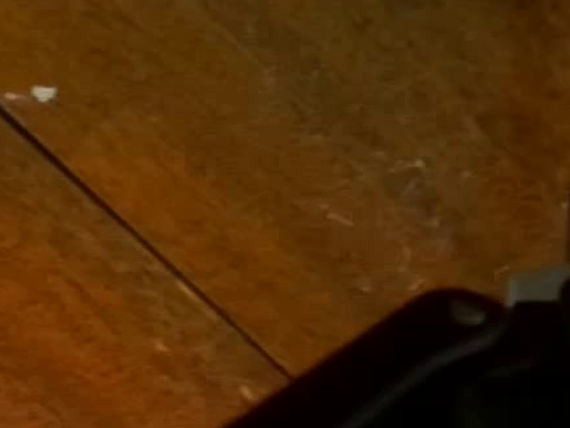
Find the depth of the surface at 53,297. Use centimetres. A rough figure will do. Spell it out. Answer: twenty-seven centimetres
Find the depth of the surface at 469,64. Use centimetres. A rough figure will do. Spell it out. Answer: twenty-three centimetres
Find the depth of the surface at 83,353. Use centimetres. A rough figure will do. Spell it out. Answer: twenty-eight centimetres
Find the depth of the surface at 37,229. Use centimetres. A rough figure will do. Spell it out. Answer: twenty-six centimetres
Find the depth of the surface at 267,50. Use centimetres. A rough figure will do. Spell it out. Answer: twenty-three centimetres
